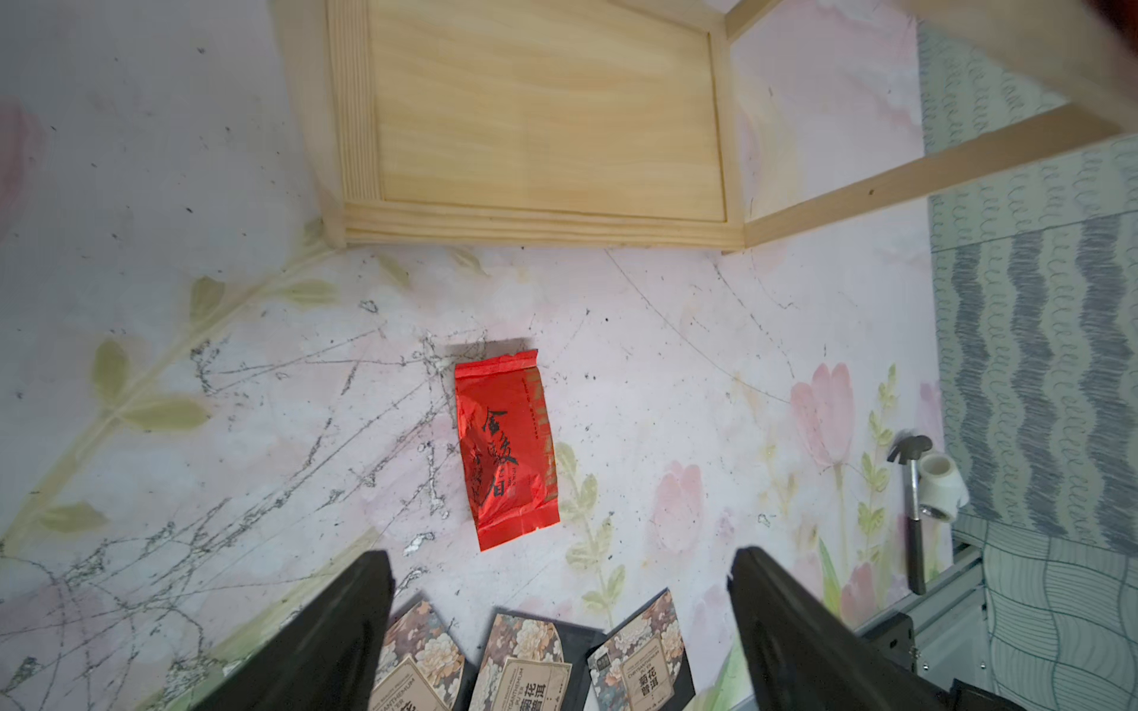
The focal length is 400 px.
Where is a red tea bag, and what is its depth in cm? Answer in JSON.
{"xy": [504, 420], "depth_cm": 23.4}
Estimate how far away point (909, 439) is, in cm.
46.6
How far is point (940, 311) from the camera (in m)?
0.583
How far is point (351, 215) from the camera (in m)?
0.199
